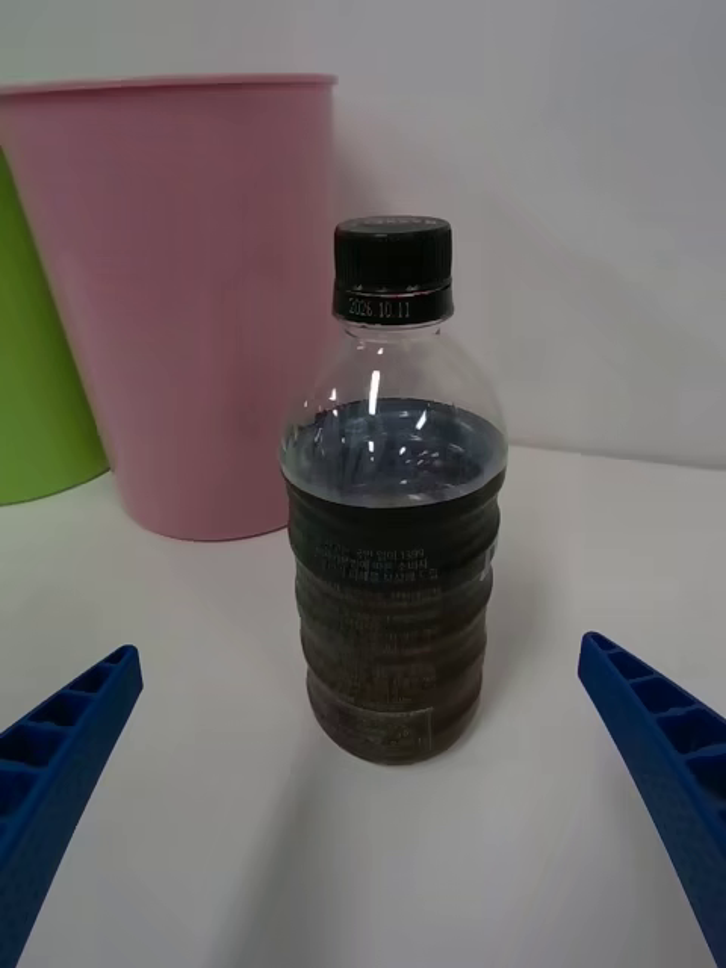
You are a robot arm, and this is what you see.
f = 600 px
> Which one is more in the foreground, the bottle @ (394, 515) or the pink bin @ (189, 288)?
The bottle is nearer the lens.
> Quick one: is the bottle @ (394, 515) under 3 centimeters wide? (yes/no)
No
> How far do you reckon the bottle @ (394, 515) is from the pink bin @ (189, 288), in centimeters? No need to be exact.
They're about 17 centimeters apart.
